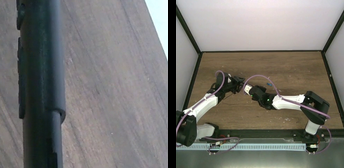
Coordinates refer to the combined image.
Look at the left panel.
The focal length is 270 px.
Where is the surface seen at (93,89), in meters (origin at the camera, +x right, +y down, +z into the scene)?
(0.010, 0.007, 0.310)

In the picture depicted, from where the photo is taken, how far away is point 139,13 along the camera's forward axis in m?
0.464

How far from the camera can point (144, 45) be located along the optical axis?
44.9 cm

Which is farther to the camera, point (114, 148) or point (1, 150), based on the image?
point (114, 148)

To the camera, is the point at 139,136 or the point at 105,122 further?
the point at 139,136

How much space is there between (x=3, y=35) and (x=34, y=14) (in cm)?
16.3

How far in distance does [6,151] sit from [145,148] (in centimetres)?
21.9

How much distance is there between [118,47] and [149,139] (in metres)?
0.133

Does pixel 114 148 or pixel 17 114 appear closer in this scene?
pixel 17 114

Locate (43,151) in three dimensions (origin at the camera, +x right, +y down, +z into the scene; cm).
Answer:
(-1.1, 1.8, 7.1)

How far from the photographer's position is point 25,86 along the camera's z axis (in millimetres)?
76

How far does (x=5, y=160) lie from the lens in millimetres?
197

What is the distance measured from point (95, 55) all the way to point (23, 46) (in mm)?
256

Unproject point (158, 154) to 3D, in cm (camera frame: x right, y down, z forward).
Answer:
(10.5, 10.0, 38.8)

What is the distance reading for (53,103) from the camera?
7.5cm

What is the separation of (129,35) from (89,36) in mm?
102

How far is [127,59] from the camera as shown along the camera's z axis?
0.391 meters

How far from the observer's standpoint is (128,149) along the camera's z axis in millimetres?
332

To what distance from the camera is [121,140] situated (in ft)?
1.068

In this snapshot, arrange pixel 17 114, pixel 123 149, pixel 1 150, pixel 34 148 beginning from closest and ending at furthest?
pixel 34 148 < pixel 1 150 < pixel 17 114 < pixel 123 149

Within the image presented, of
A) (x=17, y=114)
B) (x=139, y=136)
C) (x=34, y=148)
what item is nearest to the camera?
(x=34, y=148)

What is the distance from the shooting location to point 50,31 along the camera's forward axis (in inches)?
3.11

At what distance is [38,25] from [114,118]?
25.9 centimetres
